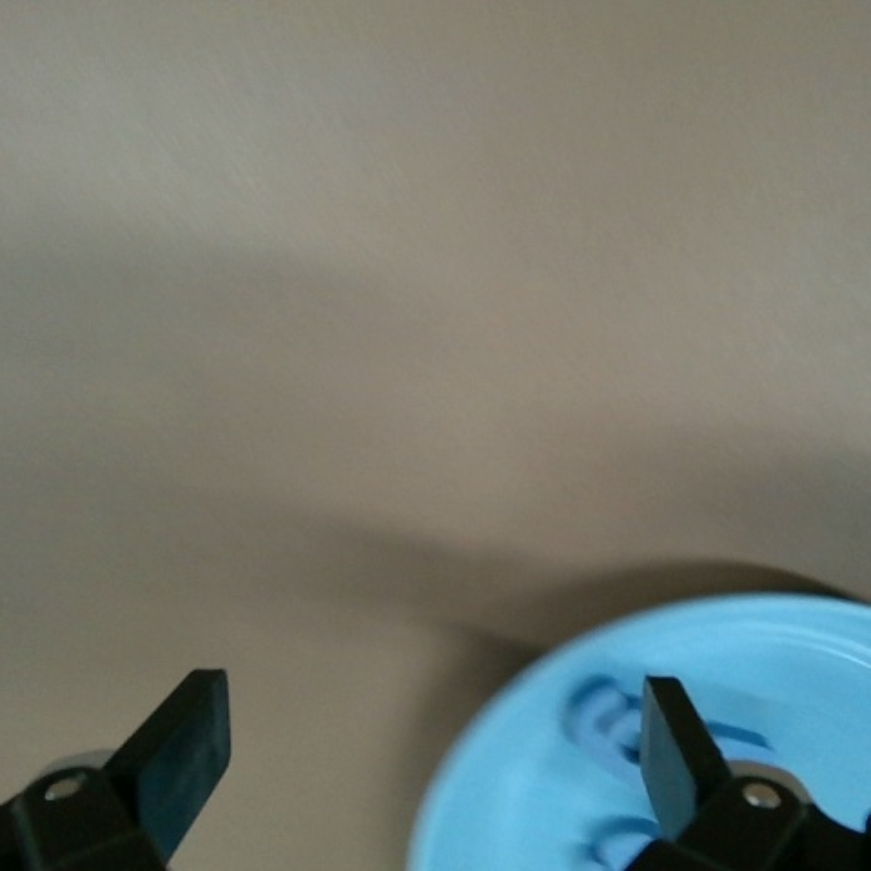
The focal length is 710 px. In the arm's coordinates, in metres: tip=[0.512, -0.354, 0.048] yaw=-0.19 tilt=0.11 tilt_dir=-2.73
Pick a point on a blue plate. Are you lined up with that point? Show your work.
Blue plate: at (851, 697)
Going straight down, the gripper lands at: (462, 622)
Error right in the picture ~ 0.114 m
Error up in the picture ~ -0.020 m
Picture right, in the arm's axes = (cos(yaw), sin(yaw)) = (cos(-0.19), sin(-0.19)) = (0.982, -0.189)
Picture up, in the arm's axes = (-sin(yaw), cos(yaw)) = (0.189, 0.982)
Move = error right * picture right + error up * picture up = 0.114 * (0.982, -0.189) + (-0.020) * (0.189, 0.982) = (0.108, -0.041) m
Goal = tip + move = (0.512, -0.354) + (0.108, -0.041) = (0.620, -0.395) m
Distance to move = sqrt(0.108**2 + (-0.041)**2) = 0.116 m
Lined up (within 0.02 m)? 0.116 >= 0.02, so no
